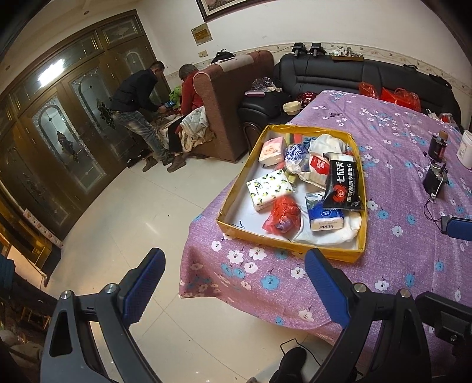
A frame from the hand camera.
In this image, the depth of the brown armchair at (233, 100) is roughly 137 cm.
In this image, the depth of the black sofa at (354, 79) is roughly 103 cm.
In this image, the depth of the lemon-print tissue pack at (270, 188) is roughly 32 cm.
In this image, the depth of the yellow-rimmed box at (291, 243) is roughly 24 cm.
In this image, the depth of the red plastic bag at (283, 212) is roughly 28 cm.
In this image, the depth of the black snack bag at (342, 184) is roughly 25 cm.
